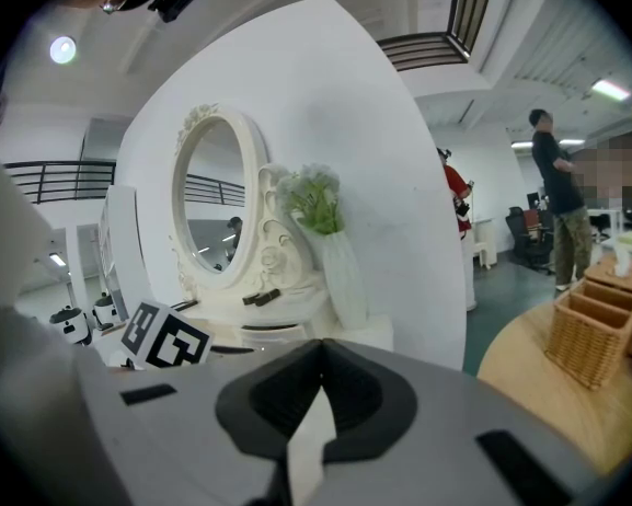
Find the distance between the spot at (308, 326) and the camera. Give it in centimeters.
Roughly 26.6 cm
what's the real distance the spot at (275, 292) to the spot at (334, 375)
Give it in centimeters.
Roughly 34.7 cm
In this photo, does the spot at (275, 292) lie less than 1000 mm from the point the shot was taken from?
Yes
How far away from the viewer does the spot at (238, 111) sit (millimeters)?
Roughly 395 mm
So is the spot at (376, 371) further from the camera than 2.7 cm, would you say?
Yes
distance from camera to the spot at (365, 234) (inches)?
Roughly 13.9 in
